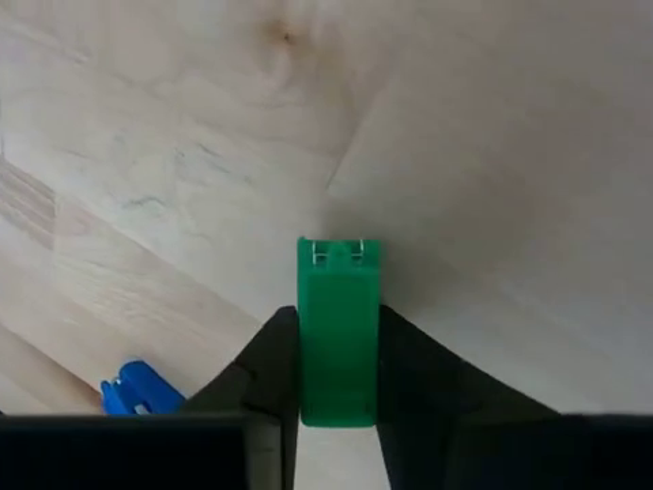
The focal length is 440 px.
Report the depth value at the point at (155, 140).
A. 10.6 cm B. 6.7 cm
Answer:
A.
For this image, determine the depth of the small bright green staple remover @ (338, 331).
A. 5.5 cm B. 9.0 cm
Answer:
B.
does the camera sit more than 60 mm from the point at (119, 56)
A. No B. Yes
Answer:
B.
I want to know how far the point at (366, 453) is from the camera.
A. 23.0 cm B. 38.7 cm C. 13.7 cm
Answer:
C.
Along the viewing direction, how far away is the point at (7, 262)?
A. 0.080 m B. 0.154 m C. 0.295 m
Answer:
B.
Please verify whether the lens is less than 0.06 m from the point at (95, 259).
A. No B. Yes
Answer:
A.
